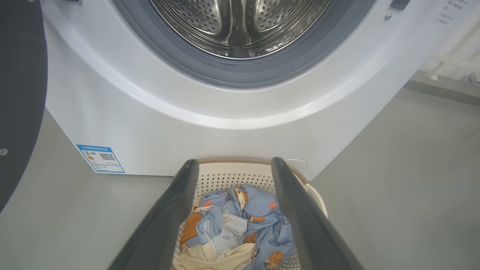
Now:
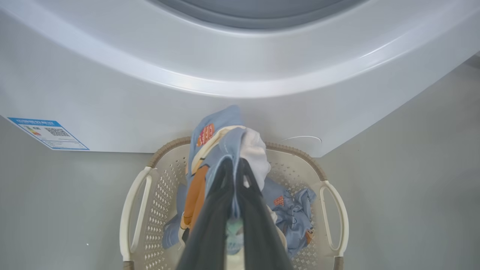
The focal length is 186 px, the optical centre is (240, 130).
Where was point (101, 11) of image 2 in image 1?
[159, 80]
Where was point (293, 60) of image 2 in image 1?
[273, 104]
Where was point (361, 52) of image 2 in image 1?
[317, 97]
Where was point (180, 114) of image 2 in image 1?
[197, 142]
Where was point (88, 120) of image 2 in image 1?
[133, 147]
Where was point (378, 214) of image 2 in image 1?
[371, 233]
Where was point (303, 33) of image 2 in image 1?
[276, 88]
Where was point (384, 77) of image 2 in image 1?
[339, 112]
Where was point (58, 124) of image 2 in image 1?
[110, 150]
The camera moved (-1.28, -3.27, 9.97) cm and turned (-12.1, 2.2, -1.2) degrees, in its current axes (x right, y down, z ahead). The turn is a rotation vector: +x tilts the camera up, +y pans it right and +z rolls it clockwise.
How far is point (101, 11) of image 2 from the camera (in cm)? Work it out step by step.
Match in image 1: (159, 80)
Lens distortion: too large to triangulate
Depth ≈ 14.6 cm
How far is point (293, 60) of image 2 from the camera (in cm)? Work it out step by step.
Match in image 1: (273, 104)
Lens distortion: small
Without the rotation = (273, 104) rotated by (12.1, -2.2, 1.2) degrees = (268, 63)
Disparity in x = 268 - 293 = -25 px
Pixels from centre = 268 - 240 = 28 px
Depth = (focal length · move right - pixels from centre · move ahead) / disparity = (186 · (-1.28) - 28 · 9.97) / (-25) = (-238.08 - 279.16) / (-25) = -517.24 / (-25) = 20.7 cm
